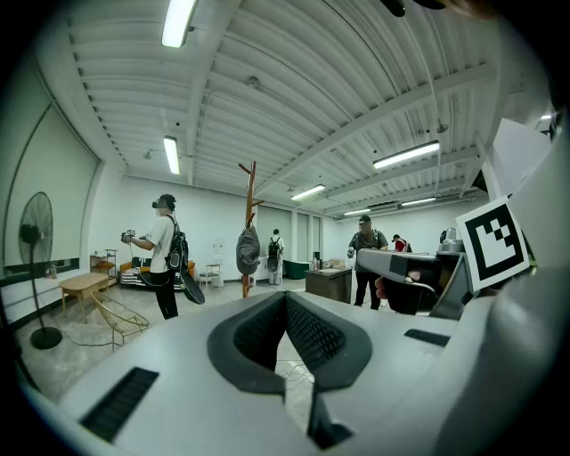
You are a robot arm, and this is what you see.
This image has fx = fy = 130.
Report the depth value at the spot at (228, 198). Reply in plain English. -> 17.0 ft.
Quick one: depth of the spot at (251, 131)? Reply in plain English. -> 7.9 ft or so.
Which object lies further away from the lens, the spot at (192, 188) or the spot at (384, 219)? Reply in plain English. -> It's the spot at (384, 219).
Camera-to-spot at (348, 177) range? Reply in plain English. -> Around 14.3 ft.
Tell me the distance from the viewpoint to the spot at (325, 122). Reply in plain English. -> The camera is 7.1 ft from the spot at (325, 122).
